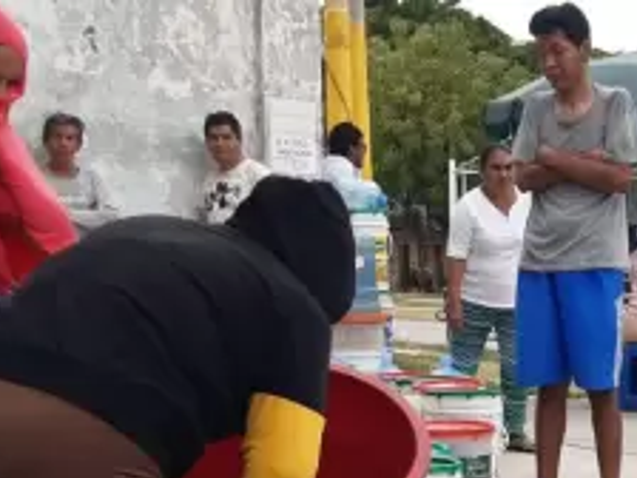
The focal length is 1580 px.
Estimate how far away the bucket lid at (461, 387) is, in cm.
655.7
